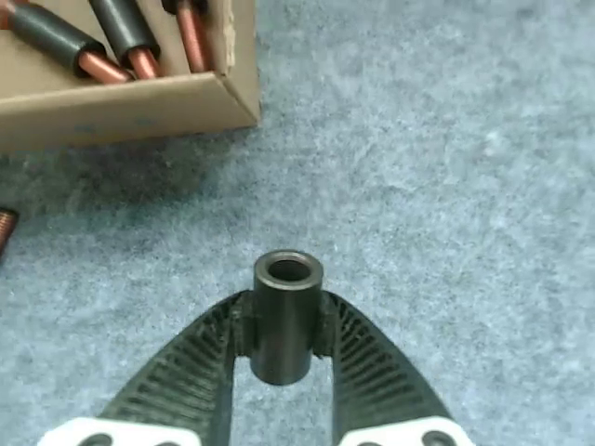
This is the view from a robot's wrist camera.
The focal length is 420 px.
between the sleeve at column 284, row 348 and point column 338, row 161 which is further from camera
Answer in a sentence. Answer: Point column 338, row 161 is more distant.
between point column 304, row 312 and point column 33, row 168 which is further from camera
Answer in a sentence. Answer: Point column 33, row 168 is more distant.
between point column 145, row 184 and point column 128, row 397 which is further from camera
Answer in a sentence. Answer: Point column 145, row 184 is more distant.
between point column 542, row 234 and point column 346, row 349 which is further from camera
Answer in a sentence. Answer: Point column 542, row 234 is more distant.
